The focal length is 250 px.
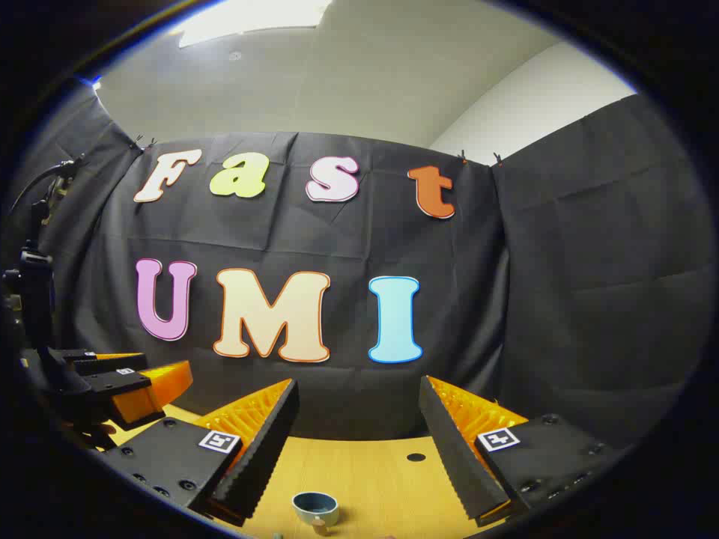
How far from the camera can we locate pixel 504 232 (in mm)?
938

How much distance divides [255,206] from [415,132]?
8.417 feet

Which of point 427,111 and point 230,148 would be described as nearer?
point 230,148

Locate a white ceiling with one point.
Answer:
(346, 82)

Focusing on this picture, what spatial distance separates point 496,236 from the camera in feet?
2.991

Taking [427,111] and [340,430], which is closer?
[340,430]

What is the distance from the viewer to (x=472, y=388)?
27.39 inches

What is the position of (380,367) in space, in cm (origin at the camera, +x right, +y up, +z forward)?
(6.3, -33.1, 65.8)

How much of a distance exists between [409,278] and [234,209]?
632 mm

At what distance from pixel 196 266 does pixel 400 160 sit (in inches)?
36.37

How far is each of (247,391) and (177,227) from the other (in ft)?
2.052

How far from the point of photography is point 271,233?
720mm

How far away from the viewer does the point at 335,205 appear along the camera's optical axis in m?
0.813

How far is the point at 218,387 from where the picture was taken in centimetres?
58.3

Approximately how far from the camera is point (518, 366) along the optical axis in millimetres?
667

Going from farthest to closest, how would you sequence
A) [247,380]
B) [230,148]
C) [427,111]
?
[427,111]
[230,148]
[247,380]

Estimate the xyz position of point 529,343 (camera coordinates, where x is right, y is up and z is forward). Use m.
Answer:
(0.606, -0.297, 0.662)

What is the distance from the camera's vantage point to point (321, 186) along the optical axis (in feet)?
2.669
